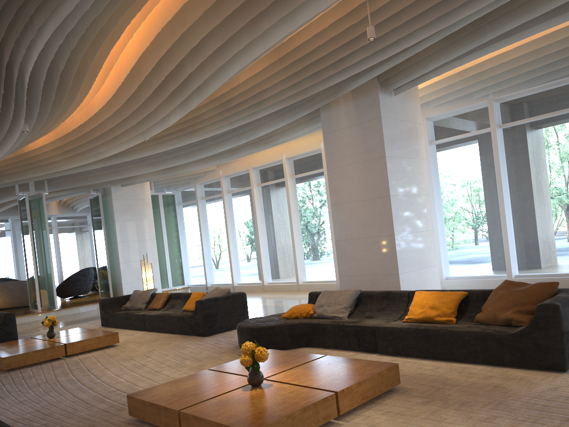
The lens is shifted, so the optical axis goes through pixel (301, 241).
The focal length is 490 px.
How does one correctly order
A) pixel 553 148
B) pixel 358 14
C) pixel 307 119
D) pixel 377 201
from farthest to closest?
pixel 307 119, pixel 553 148, pixel 377 201, pixel 358 14

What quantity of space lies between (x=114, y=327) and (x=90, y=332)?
69.1 inches

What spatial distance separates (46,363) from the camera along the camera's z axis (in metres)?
6.94

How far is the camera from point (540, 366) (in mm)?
4134

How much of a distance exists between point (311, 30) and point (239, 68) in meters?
1.09

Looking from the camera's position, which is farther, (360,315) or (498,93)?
(498,93)

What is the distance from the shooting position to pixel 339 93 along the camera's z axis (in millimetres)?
7690

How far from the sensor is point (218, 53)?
6.09 meters

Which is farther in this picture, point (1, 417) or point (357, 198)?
point (357, 198)

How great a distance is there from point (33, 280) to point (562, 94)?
13236mm

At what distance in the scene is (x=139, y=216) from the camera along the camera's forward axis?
1506 cm

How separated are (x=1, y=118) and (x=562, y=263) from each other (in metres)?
9.77

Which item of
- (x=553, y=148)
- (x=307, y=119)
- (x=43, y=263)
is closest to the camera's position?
(x=553, y=148)

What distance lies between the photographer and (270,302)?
11.2m

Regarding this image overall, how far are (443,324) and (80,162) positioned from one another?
8.91 m

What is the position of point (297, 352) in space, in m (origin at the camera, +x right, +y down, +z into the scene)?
(-0.04, 1.10, 4.89)

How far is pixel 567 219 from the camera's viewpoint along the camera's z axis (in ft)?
27.8

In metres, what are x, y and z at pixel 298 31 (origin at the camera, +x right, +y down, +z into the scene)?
(-0.04, -2.78, 6.53)

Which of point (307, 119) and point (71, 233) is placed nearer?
point (307, 119)

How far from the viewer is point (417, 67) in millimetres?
7057

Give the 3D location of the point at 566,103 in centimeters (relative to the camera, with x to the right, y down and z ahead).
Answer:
(448, -234, 834)

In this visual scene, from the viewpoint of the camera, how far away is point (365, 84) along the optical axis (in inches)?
313

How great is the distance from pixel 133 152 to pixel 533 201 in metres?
8.10
